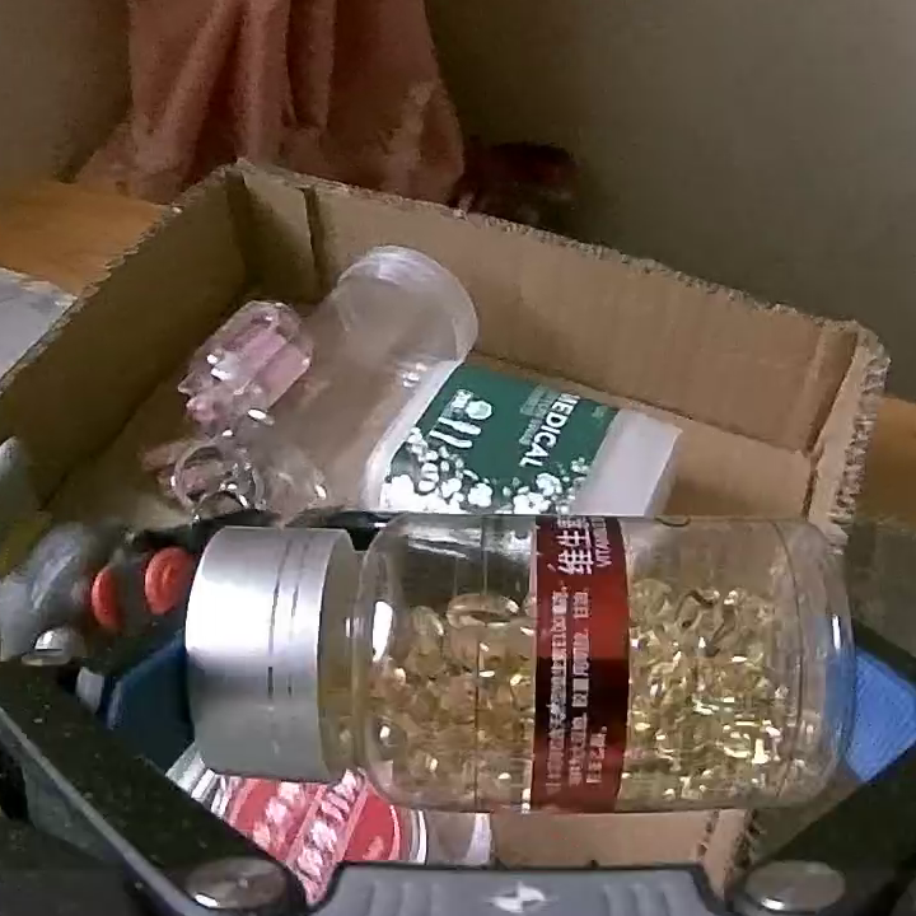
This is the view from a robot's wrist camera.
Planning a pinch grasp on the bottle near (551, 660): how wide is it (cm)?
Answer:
Best guess: 3.7 centimetres.
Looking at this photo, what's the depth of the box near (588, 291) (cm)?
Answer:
Approximately 32.5 centimetres.
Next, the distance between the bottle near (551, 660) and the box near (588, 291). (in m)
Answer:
0.228 metres or so.
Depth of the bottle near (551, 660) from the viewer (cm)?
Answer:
The camera is 10.7 centimetres from the bottle near (551, 660).
